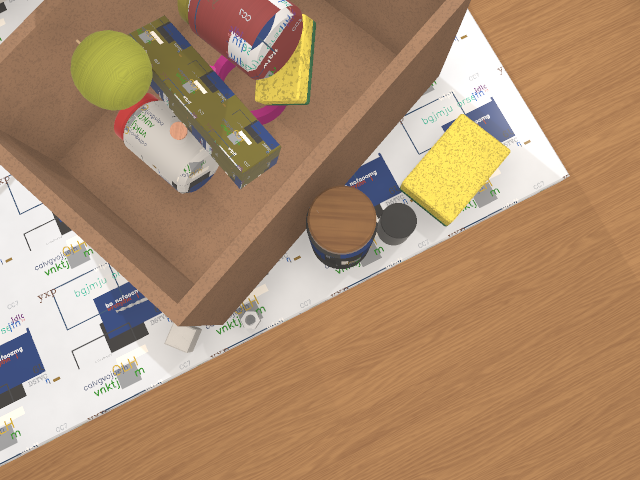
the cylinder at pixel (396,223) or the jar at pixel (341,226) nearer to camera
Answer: the jar
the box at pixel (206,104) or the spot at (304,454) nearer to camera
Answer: the box at pixel (206,104)
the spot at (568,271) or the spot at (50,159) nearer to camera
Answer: the spot at (50,159)
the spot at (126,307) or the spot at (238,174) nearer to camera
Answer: the spot at (238,174)
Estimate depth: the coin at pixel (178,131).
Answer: ~54.6 cm
